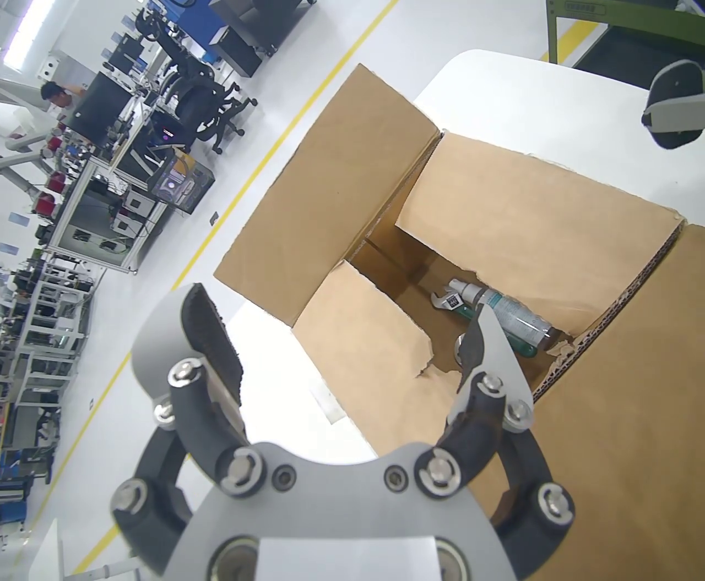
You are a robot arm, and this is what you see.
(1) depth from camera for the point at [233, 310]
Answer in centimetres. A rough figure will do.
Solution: 179 cm
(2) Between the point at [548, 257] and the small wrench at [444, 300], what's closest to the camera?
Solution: the point at [548, 257]
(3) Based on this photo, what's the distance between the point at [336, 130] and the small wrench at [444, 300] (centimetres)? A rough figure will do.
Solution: 27 cm
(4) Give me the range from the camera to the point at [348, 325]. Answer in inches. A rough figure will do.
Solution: 12 in
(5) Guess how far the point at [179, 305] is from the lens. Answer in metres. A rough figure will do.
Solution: 0.09 m
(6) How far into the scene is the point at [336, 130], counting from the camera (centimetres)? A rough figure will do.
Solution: 32 cm
